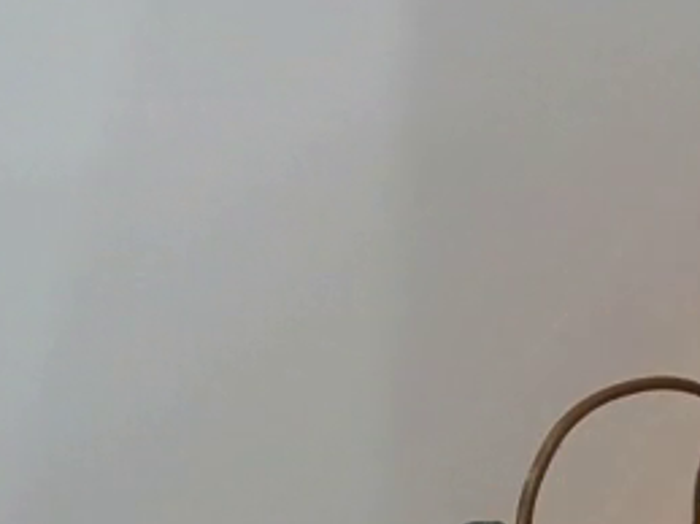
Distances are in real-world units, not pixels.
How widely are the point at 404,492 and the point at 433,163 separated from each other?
223 mm

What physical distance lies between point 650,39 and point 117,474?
476mm

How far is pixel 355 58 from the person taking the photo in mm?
743

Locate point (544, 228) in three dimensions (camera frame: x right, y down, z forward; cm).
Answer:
(13.8, -2.3, 82.3)

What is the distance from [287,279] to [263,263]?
0.019 metres

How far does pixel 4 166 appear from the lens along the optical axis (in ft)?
2.155

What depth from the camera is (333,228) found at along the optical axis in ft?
2.455

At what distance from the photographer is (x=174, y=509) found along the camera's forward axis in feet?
2.359

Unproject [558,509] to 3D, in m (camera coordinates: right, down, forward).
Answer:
(0.158, 0.186, 0.859)

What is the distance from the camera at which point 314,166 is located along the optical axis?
0.737m

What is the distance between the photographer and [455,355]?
799 mm

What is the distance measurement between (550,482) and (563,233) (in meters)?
0.185

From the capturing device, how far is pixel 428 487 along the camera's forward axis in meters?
0.802

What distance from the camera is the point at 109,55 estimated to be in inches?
26.61

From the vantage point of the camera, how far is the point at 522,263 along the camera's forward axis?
81.7 cm

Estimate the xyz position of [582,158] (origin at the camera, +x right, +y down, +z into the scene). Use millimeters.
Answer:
(167, -74, 832)
